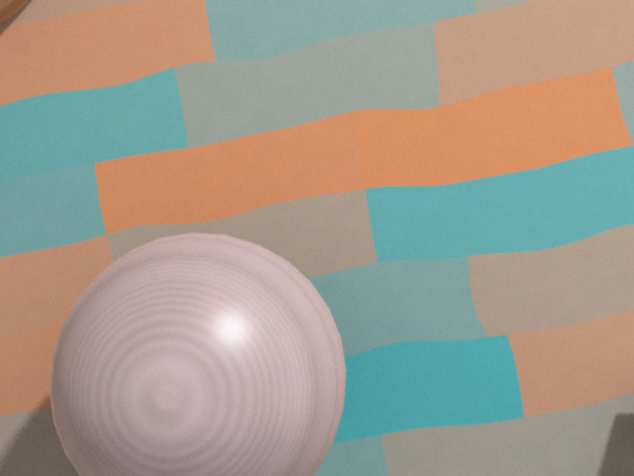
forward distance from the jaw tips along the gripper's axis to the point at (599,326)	0.4 in.
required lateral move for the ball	Left.
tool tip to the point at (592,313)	1.9 in.
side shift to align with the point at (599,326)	Right: 1.8 in.
